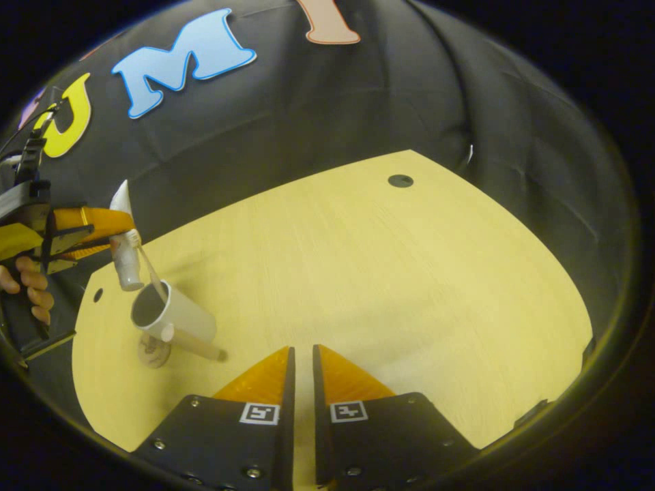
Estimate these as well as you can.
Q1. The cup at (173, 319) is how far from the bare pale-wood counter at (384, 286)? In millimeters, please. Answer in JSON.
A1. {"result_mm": 263}

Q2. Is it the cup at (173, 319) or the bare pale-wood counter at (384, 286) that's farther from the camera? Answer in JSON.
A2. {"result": "bare pale-wood counter"}

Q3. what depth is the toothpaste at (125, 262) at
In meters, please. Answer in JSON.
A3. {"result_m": 0.163}

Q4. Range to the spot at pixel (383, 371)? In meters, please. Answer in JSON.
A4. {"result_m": 0.195}

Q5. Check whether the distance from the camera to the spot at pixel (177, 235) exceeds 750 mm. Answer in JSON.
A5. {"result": false}

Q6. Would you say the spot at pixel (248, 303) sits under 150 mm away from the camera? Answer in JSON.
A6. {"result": false}

